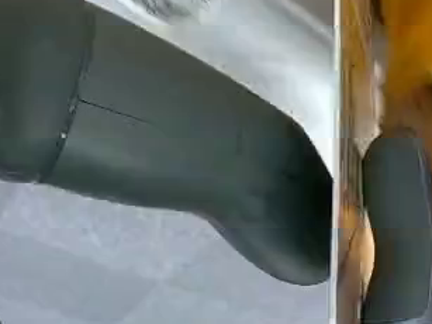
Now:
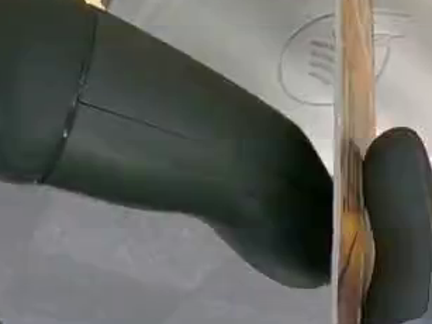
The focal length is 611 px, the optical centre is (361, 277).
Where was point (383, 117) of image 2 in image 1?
hidden
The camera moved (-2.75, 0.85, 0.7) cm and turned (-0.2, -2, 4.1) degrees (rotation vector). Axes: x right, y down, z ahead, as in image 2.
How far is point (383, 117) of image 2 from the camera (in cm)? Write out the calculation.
Same point in image 1: hidden, so can't triangulate
Depth by eye ≈ 18.1 cm
